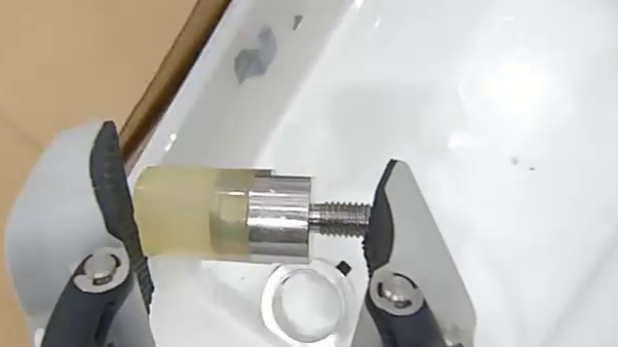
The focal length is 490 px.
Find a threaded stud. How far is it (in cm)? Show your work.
Pixel: (186, 222)
Endpoints: (249, 262), (252, 169)
Apparent size = sqrt((252 - 249)^2 + (262 - 169)^2) = 93 px
Actual size ≈ 2.5 cm
Depth = focal length * actual size / apparent size = 490 * 2.5 / 93 = 13.2 cm
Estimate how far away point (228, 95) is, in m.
0.225
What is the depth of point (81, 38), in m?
0.264
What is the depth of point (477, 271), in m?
0.246
